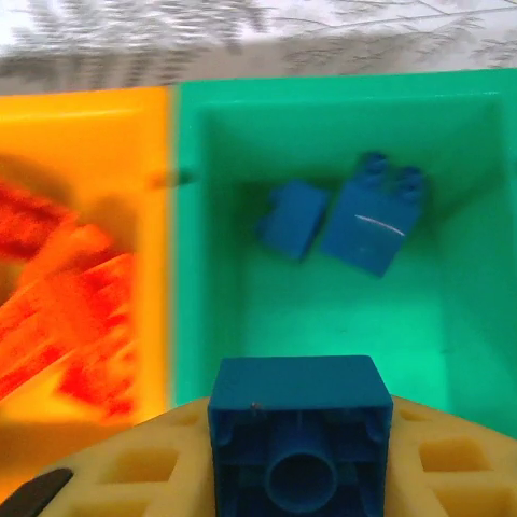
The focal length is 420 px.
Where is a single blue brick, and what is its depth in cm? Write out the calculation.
Location: (301, 425)
Opposite edges: (210, 436), (389, 436)
Size in pixels = 389 - 210 = 179 px
True size ≈ 3.0 cm
Depth = focal length * true size / size in pixels = 420 * 3.0 / 179 = 7.0 cm
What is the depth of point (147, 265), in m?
0.138
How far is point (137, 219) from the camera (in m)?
0.215
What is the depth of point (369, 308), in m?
0.206
